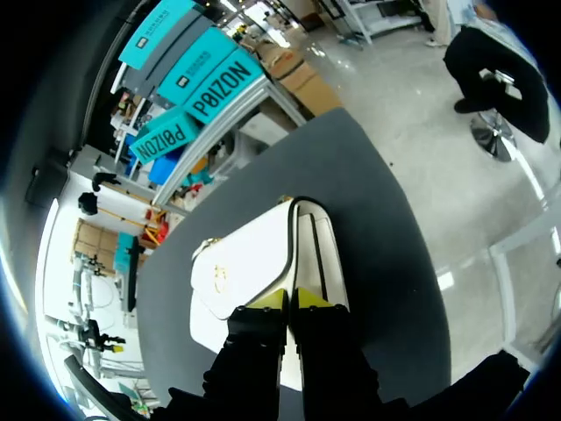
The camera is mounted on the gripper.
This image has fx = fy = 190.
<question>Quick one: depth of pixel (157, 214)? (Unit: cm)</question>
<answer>Depth: 304.4 centimetres.</answer>
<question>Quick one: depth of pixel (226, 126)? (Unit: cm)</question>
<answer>Depth: 70.5 centimetres.</answer>
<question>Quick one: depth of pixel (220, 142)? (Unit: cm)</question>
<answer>Depth: 134.4 centimetres.</answer>
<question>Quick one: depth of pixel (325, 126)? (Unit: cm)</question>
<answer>Depth: 24.3 centimetres.</answer>
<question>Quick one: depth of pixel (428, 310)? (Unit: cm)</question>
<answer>Depth: 10.8 centimetres.</answer>
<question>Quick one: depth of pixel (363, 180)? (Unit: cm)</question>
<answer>Depth: 18.5 centimetres.</answer>
